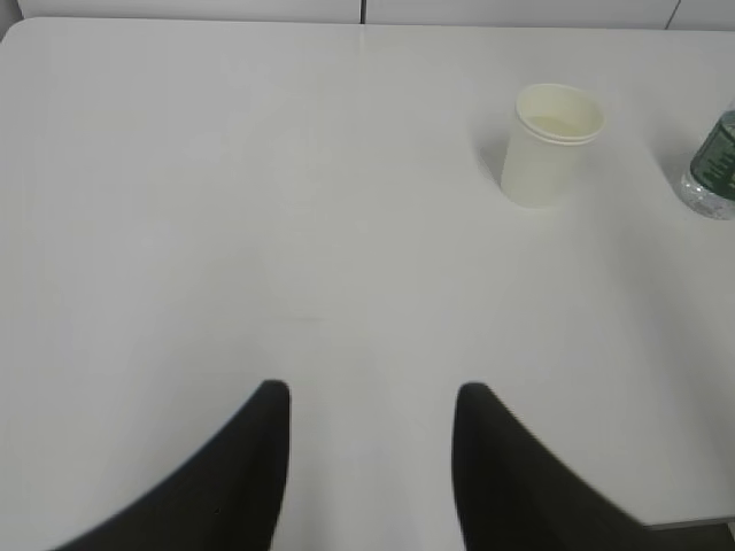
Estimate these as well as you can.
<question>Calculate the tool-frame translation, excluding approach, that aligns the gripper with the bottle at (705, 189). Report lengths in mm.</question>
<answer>right by 272 / down by 44</answer>
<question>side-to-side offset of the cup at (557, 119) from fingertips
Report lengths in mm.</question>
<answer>right by 152</answer>
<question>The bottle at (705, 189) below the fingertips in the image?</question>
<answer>no</answer>
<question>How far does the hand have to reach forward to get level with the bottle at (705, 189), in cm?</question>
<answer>35.6</answer>
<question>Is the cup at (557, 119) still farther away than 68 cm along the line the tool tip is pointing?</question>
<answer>no</answer>
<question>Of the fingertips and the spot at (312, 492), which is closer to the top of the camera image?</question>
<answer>the fingertips</answer>
